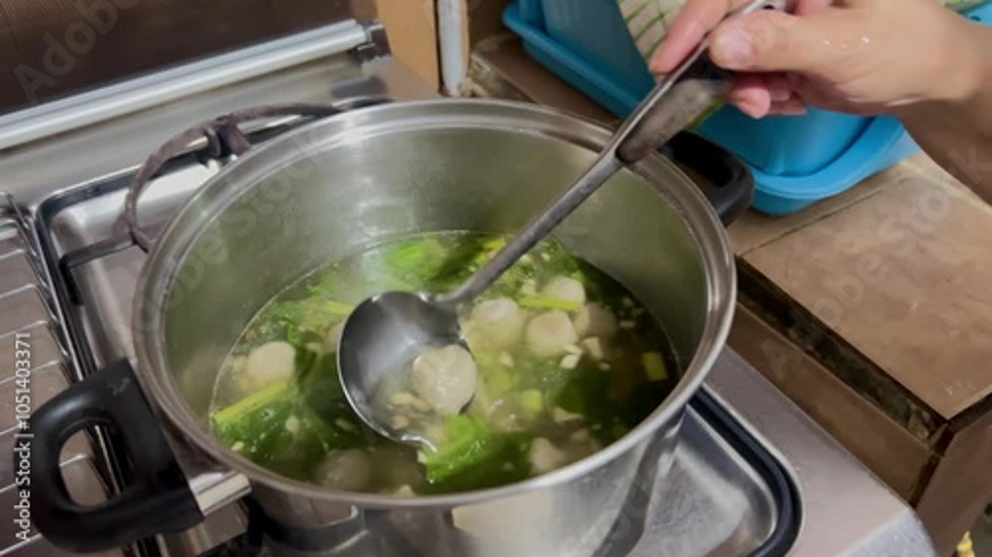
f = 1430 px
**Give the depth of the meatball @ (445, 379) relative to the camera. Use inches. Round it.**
24

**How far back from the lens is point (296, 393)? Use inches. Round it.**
25

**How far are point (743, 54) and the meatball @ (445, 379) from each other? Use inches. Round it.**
7

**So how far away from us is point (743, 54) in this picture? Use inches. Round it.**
21

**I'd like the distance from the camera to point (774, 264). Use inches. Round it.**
31

